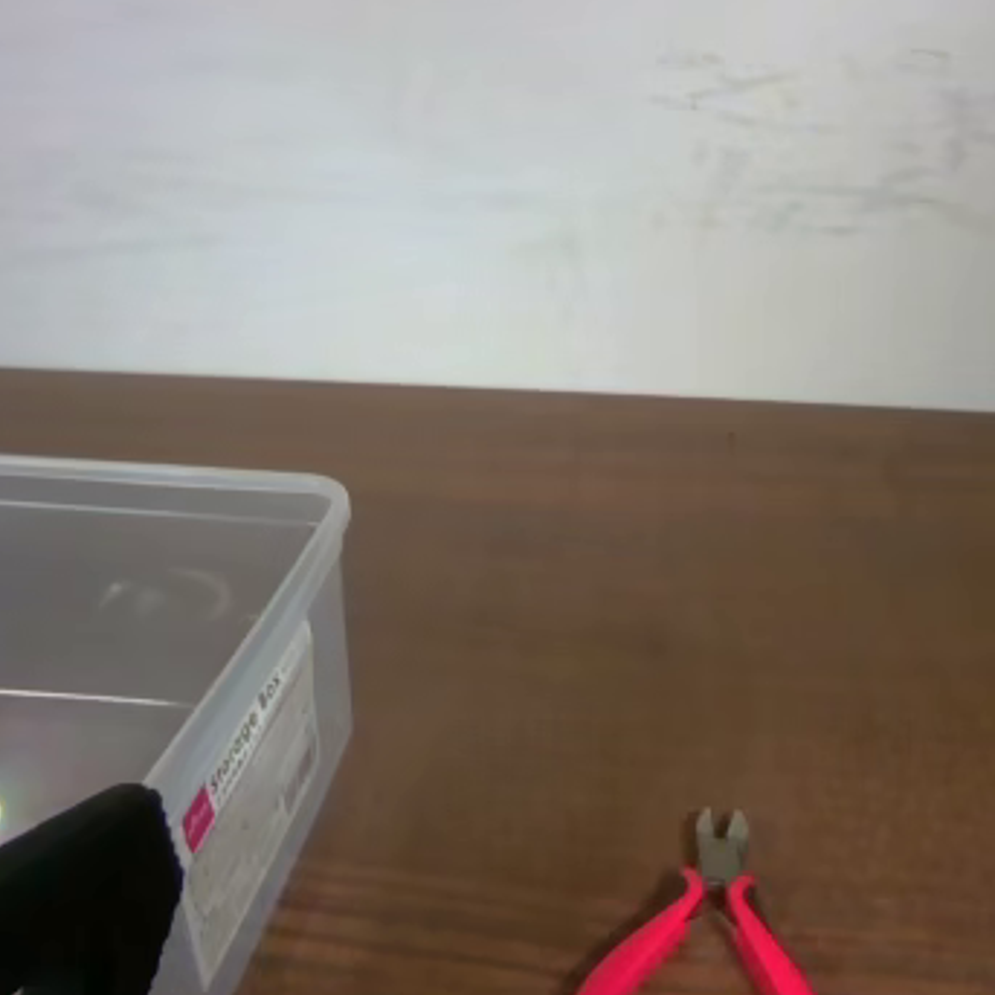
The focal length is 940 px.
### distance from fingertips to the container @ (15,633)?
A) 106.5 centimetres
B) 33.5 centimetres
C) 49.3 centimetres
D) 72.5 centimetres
B

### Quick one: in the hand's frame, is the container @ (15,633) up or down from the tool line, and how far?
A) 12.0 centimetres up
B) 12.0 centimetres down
B

